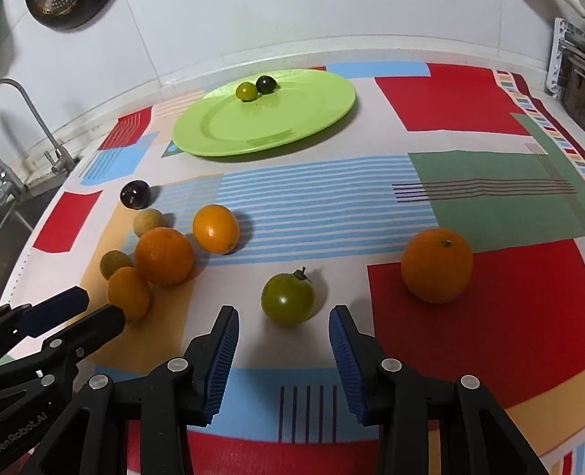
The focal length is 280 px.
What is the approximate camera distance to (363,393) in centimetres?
6.9

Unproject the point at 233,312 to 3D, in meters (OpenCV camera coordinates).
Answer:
(-0.025, 0.032, 0.111)

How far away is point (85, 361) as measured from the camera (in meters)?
0.14

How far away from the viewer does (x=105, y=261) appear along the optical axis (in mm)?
174

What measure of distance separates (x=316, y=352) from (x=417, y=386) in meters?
0.08

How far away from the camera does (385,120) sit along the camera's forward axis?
26.1cm

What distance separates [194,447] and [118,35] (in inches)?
21.16

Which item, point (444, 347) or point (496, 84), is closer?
point (444, 347)

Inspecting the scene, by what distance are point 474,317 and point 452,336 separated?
0.02 metres

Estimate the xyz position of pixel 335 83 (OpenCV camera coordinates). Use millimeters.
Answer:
(54, -190, 299)

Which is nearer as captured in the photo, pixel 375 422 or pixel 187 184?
pixel 375 422

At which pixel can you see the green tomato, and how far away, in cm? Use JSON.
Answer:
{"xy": [287, 299], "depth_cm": 13.3}

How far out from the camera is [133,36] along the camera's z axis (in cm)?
30.0

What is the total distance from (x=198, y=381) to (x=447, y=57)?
1.591 ft

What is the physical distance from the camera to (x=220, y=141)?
0.881 feet

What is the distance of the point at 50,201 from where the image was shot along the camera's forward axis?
37.2 centimetres

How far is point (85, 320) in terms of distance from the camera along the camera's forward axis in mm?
107

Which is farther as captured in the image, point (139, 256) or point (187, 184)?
point (187, 184)
